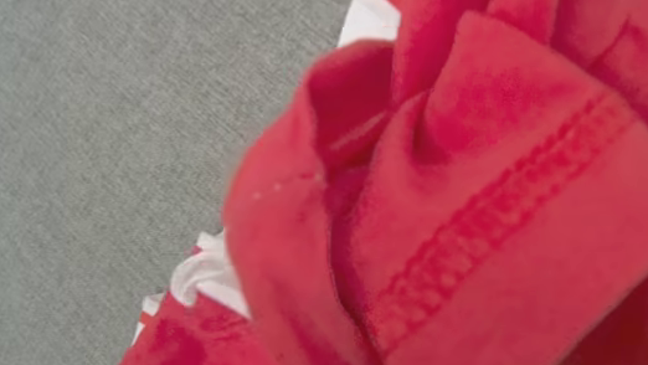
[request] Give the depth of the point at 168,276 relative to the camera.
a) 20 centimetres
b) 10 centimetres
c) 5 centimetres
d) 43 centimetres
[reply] a
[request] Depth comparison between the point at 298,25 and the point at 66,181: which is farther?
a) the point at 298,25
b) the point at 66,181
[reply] b
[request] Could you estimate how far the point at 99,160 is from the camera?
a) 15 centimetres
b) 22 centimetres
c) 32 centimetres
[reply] b
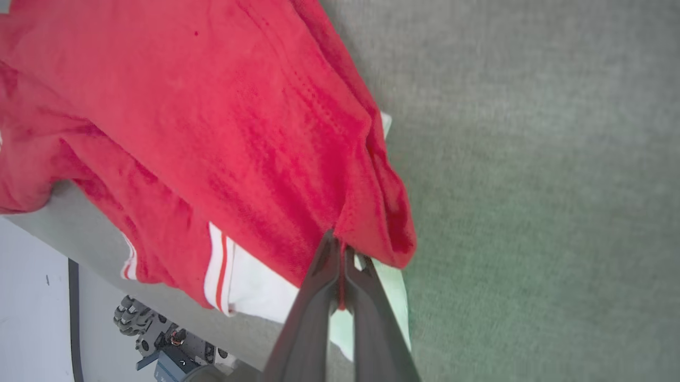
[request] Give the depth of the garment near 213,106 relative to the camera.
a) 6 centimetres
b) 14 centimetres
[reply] b
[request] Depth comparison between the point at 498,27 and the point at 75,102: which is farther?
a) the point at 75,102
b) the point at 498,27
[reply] a
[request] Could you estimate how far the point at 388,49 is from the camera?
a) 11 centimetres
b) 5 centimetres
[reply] a
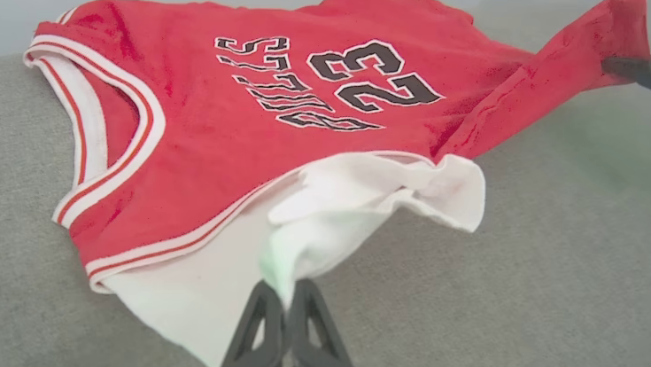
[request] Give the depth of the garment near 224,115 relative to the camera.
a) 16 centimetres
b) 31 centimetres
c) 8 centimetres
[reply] b
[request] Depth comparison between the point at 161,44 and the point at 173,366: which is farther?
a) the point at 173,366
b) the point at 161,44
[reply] b
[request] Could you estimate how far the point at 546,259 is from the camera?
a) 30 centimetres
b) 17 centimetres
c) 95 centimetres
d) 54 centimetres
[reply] a
